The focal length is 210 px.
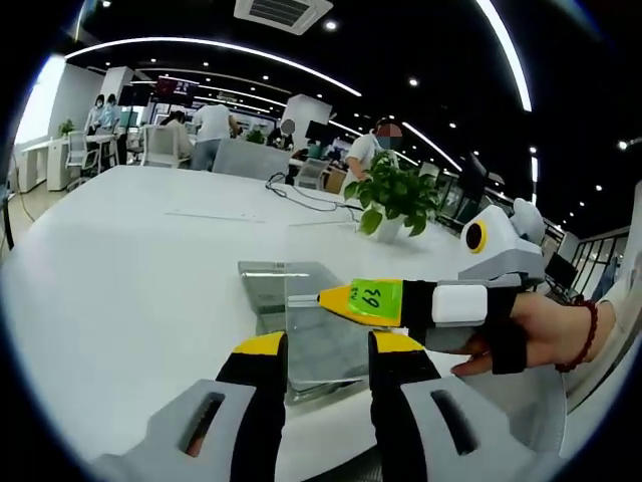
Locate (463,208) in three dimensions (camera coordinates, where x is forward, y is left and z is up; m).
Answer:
(1.740, -1.343, 0.314)

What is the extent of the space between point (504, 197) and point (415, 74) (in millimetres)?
4191

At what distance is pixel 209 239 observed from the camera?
15.83 inches

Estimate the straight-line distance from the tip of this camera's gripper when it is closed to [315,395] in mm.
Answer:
115

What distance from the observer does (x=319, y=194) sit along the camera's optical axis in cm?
124.0

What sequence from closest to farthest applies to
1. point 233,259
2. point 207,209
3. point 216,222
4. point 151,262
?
point 151,262 < point 233,259 < point 216,222 < point 207,209

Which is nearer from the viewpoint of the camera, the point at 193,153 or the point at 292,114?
the point at 193,153

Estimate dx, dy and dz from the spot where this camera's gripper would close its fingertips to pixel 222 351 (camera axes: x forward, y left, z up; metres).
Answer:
(0.083, 0.124, -0.070)

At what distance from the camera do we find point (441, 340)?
0.101 metres

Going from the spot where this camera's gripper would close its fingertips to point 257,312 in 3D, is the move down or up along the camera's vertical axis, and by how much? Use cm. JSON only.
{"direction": "down", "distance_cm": 2.5}

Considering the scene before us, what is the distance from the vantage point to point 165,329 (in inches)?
7.21

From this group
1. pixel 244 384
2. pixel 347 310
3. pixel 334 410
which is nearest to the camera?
pixel 244 384

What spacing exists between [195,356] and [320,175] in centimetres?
327.7

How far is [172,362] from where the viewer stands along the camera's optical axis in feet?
0.504

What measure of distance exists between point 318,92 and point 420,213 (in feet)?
18.575

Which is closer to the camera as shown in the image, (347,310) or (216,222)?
(347,310)

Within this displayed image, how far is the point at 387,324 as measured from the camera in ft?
0.332

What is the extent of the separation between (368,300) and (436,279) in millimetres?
607

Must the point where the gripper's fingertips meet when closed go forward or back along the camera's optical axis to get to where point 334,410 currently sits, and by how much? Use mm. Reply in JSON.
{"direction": "forward", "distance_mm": 59}

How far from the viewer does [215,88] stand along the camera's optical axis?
4392 millimetres

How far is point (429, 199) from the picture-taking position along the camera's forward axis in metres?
0.667

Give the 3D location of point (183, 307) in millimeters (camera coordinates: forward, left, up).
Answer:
(227, 193, -90)

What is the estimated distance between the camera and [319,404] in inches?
7.04

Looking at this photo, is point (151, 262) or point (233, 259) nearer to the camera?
point (151, 262)

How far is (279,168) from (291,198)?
0.420 metres

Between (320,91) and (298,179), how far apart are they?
3.517 m

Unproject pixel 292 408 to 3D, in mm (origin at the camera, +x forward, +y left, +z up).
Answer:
(165, 35, -172)
